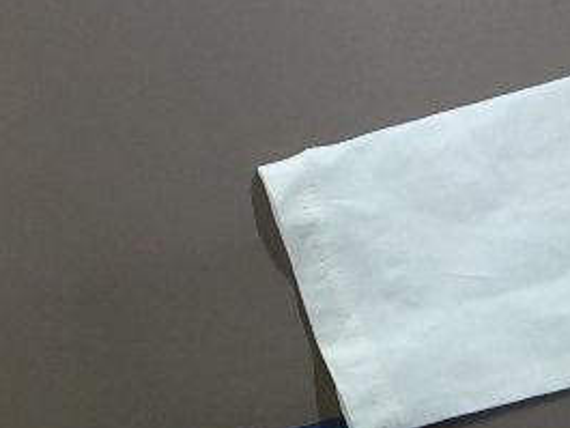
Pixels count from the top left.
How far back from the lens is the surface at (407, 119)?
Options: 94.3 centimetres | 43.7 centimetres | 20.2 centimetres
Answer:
43.7 centimetres
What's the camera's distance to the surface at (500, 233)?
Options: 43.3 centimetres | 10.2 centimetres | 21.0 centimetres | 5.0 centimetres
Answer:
43.3 centimetres
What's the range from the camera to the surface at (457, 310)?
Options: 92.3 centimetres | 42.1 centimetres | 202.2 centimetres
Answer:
42.1 centimetres
